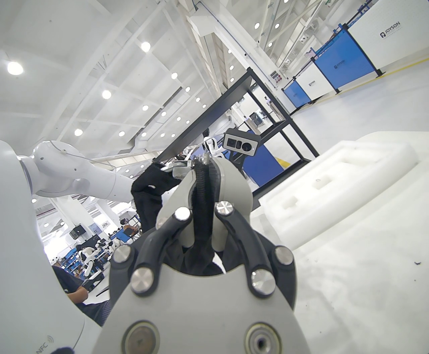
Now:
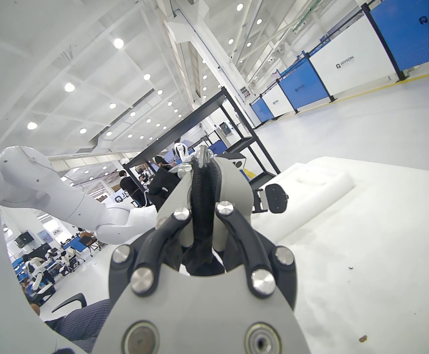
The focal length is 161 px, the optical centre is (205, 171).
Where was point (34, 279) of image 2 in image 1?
[86, 267]
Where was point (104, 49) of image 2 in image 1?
[133, 55]
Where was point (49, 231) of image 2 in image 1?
[98, 224]
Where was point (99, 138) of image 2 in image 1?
[135, 139]
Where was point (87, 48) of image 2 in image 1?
[119, 55]
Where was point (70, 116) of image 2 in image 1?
[111, 120]
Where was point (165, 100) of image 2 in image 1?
[193, 96]
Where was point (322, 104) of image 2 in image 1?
[368, 80]
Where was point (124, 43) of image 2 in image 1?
[150, 45]
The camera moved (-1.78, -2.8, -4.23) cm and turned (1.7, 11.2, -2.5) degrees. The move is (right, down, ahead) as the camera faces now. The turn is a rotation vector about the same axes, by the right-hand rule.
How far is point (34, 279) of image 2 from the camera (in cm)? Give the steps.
In image 1: (86, 267)
Lens distortion: too large to triangulate
Depth ≈ 337.7 cm
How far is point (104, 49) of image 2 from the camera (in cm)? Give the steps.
In image 1: (133, 55)
Lens distortion: too large to triangulate
Depth ≈ 352.6 cm
